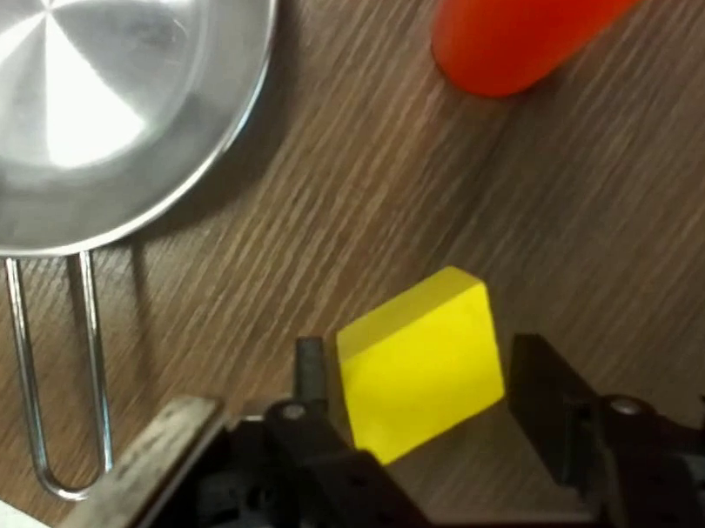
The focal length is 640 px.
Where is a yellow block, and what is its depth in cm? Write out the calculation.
Position in the image: (419, 347)
Opposite edges: (346, 404), (493, 323)
Apparent size = sqrt((493 - 346)^2 + (404 - 323)^2) = 168 px
Actual size ≈ 4.2 cm
Distance from the camera = focal length * actual size / apparent size = 640 * 4.2 / 168 = 16.0 cm
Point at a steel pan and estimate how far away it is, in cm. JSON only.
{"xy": [16, 118], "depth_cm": 18.8}
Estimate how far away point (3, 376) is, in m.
0.200
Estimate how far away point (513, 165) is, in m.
0.188
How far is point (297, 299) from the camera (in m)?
0.196
